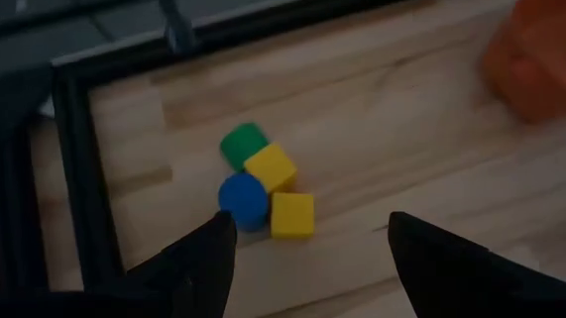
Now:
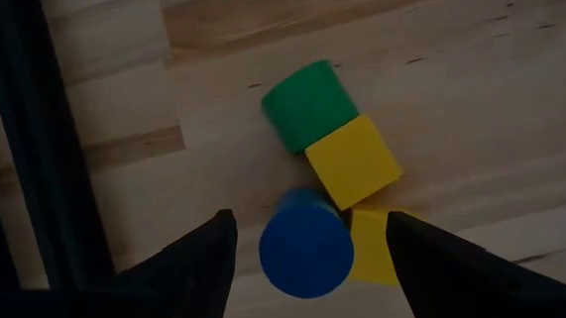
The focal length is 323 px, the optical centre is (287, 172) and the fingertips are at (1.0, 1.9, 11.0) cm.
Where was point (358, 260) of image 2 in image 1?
[278, 220]
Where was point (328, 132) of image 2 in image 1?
[255, 152]
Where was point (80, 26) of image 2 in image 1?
[112, 118]
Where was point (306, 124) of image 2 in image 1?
[244, 151]
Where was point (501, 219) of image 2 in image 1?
[366, 203]
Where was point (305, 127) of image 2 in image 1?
[243, 153]
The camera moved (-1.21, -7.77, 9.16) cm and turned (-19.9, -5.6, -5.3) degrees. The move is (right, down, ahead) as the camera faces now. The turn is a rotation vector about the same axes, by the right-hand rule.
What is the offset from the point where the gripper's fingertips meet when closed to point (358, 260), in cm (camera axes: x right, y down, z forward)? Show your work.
In image 1: (278, 220)
Lens distortion: small
Without the rotation = (278, 220) rotated by (19.9, 5.6, 5.3) degrees = (311, 107)
Shift in y = 107 − 260 = -153 px
Pixels from centre = 107 − 172 = -65 px
Depth = (focal length × move down − pixels from centre × move ahead) / shift = (323 × (-7.77) − (-65) × 9.16) / (-153) = (-2509.71 − (-595.4)) / (-153) = -1914.31 / (-153) = 12.5 cm
Right of the camera = (x − centre x) × depth / focal length = (358 − 287) × 12.5 / 323 = 2.7 cm
Down from the camera = (y − centre y) × depth / focal length = (260 − 172) × 12.5 / 323 = 3.4 cm
Offset = (right, down, depth) − fingertips = (2.7, 3.4, 12.5) − (1.0, 1.9, 11.0) = (1.7, 1.5, 1.5) cm
Between the fingers? no
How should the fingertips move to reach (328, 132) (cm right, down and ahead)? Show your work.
In image 1: (255, 152)
Lens distortion: small
Without the rotation = (255, 152) rotated by (19.9, 5.6, 5.3) degrees = (293, 31)
Shift in y = 31 − 132 = -101 px
Pixels from centre = 31 − 172 = -141 px
Depth = (focal length × move down − pixels from centre × move ahead) / shift = (323 × (-7.77) − (-141) × 9.16) / (-101) = (-2509.71 − (-1291.56)) / (-101) = -1218.15 / (-101) = 12.1 cm
Right of the camera = (x − centre x) × depth / focal length = (328 − 287) × 12.1 / 323 = 1.5 cm
Down from the camera = (y − centre y) × depth / focal length = (132 − 172) × 12.1 / 323 = -1.5 cm
Offset = (right, down, depth) − fingertips = (1.5, -1.5, 12.1) − (1.0, 1.9, 11.0) = (0.5, -3.4, 1.1) cm
Between the fingers? no
